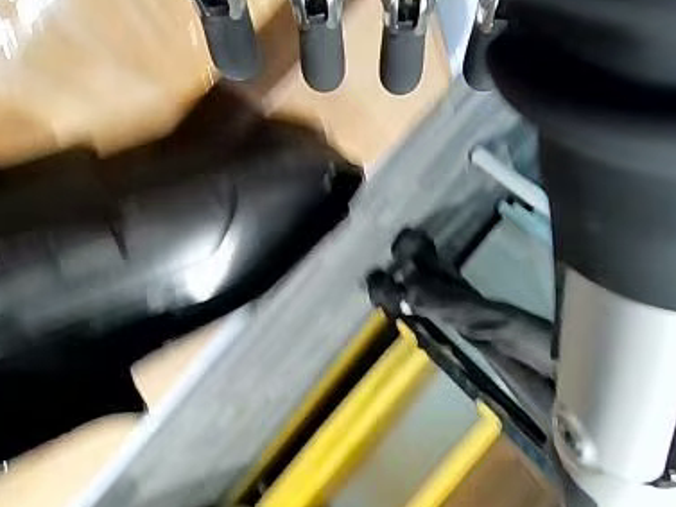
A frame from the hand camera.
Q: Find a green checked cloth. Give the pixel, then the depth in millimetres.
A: Not in the image
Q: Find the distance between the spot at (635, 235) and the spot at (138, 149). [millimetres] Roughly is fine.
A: 267
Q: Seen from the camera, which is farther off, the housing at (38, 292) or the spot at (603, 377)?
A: housing at (38, 292)
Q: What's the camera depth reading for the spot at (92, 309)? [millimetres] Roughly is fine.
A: 290
